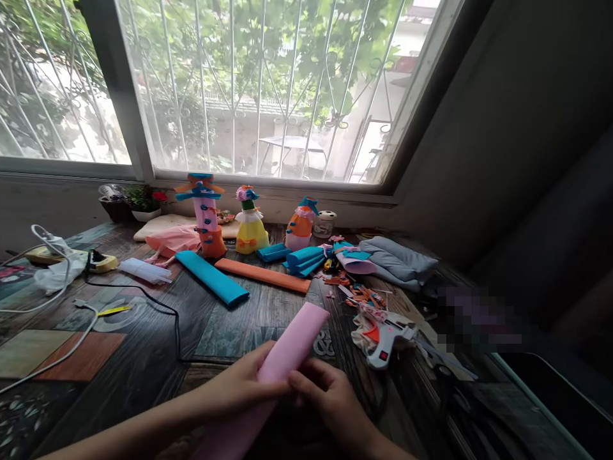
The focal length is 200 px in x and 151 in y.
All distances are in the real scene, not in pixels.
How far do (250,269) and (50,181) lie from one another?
0.87 metres

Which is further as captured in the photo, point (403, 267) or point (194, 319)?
point (403, 267)

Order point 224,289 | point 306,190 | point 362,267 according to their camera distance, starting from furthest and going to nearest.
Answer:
point 306,190 → point 362,267 → point 224,289

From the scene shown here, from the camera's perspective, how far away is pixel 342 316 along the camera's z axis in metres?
0.42

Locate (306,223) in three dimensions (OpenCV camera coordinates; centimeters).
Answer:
(-0.3, -2.5, 58.6)

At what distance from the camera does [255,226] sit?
1.818ft

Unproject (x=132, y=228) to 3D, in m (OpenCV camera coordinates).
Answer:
(-0.623, -0.005, 0.639)

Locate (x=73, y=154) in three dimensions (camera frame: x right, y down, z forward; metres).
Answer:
(-2.501, -1.087, 1.821)

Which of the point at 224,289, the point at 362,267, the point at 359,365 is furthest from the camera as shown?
the point at 362,267

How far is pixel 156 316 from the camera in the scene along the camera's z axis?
1.142 feet

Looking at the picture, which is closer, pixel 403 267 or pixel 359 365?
pixel 359 365

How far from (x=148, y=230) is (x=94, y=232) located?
0.19 meters

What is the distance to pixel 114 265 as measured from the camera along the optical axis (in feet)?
1.44

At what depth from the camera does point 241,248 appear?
0.57 metres

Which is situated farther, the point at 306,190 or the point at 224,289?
the point at 306,190

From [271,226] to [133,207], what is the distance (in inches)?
20.05

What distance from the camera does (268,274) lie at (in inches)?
18.85

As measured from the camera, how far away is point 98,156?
215.9 cm

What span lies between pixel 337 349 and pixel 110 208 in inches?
34.91

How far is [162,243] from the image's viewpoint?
505 millimetres

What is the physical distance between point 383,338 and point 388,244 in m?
0.35

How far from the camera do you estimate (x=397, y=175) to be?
78.2 cm

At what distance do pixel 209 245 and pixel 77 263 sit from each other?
292mm
